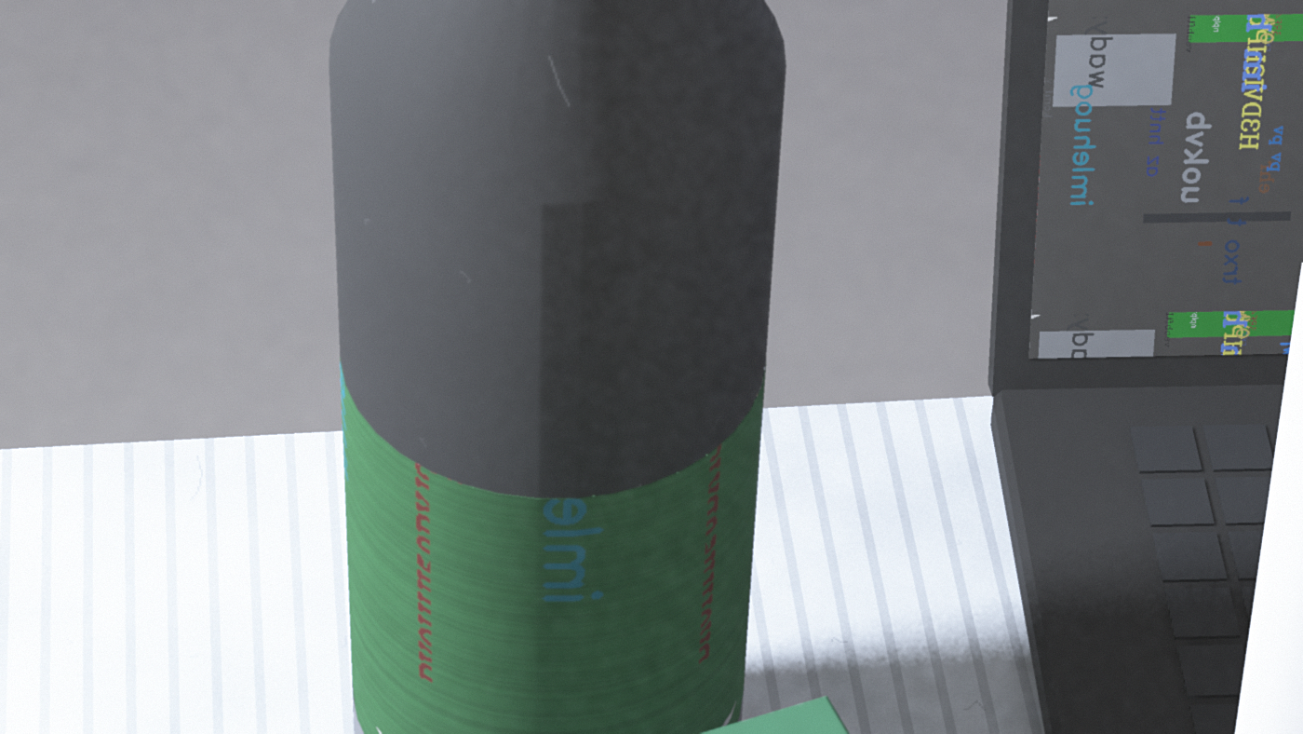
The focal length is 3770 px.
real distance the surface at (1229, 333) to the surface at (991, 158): 123.1 cm
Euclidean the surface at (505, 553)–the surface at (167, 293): 136.1 cm
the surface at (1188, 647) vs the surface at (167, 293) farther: the surface at (167, 293)
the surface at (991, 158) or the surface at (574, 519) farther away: the surface at (991, 158)
